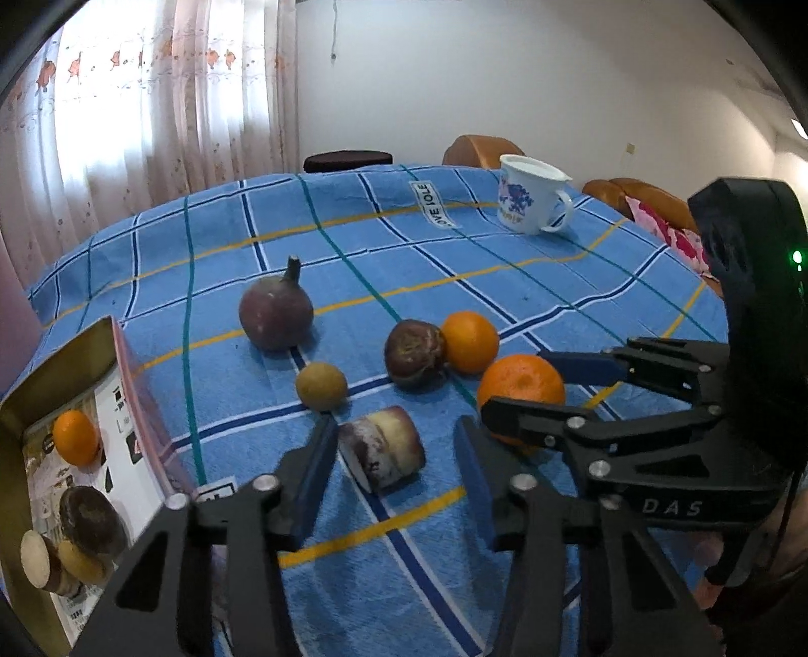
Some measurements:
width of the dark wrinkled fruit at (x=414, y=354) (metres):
0.035
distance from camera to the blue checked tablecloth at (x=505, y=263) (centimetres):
30.0
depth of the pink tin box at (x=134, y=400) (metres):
0.109
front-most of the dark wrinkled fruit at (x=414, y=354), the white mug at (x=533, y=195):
dark wrinkled fruit
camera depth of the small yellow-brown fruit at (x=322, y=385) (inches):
6.1
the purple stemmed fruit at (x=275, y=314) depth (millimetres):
172
